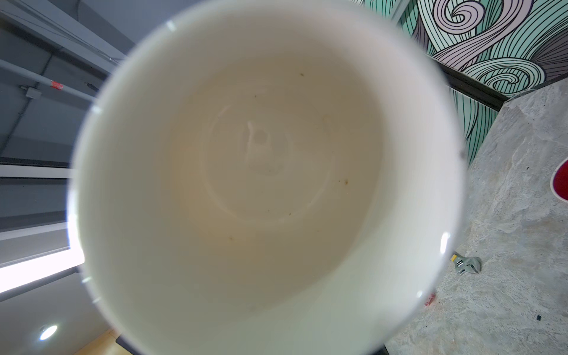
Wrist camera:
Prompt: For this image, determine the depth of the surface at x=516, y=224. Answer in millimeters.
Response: 375

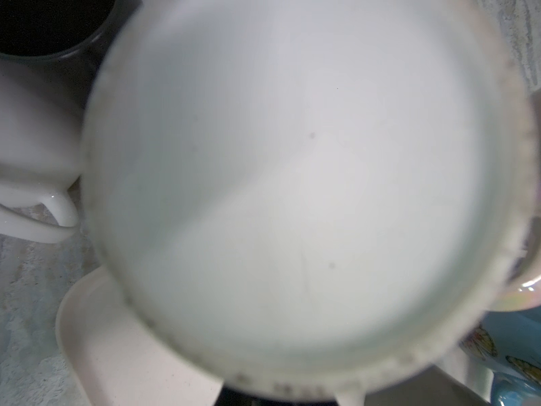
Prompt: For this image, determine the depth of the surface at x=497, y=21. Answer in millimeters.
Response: 238

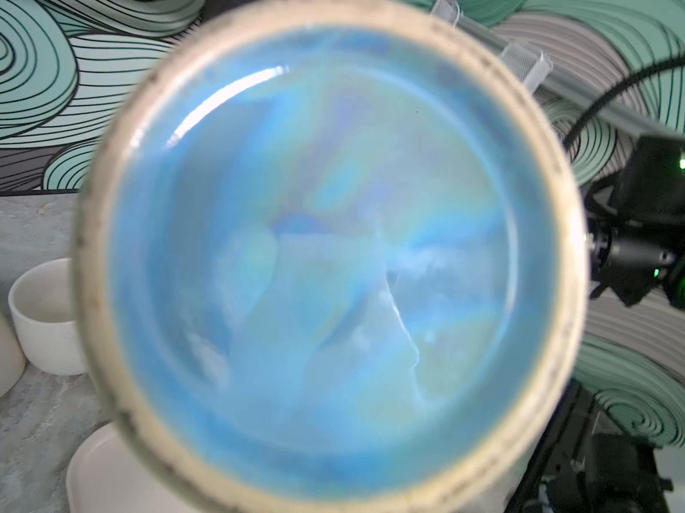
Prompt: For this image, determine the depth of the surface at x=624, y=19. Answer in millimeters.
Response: 509

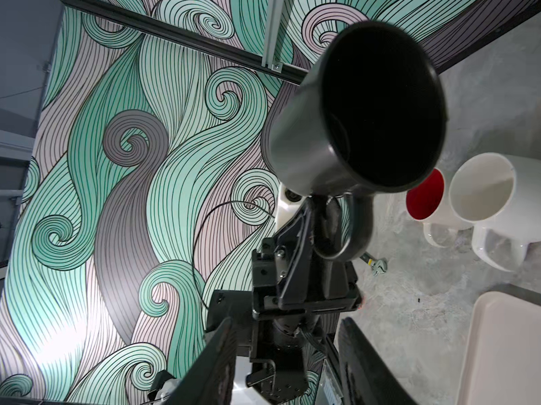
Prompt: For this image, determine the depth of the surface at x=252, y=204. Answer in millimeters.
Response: 719

